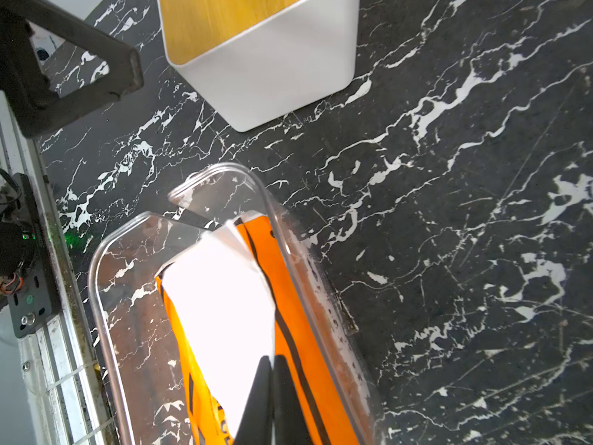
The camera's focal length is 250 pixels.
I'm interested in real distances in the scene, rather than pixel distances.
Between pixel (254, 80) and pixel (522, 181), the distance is 0.205 meters.
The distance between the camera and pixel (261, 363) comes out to 0.086 meters.
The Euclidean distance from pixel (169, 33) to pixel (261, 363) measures 0.197 meters.
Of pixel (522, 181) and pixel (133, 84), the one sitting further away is pixel (522, 181).
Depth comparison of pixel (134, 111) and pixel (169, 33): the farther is pixel (134, 111).
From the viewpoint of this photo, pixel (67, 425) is 0.246 meters away.
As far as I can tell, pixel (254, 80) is 0.187 meters from the camera.
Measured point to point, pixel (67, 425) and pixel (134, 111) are 0.340 meters apart.
